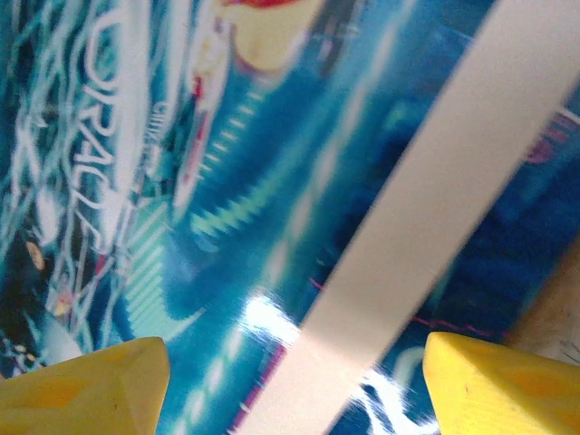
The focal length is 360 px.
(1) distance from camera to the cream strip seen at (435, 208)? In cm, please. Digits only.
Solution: 9.5
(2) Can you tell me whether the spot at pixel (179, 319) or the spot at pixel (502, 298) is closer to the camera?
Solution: spot at pixel (502, 298)
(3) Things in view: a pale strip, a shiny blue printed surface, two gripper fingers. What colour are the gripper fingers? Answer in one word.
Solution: Yellow
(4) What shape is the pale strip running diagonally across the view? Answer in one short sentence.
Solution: It is long, straight and narrow.
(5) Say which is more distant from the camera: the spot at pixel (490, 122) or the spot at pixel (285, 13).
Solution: spot at pixel (285, 13)
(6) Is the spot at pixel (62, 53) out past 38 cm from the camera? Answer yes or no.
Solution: No.
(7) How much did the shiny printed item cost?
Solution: I can't tell its price from the photo.
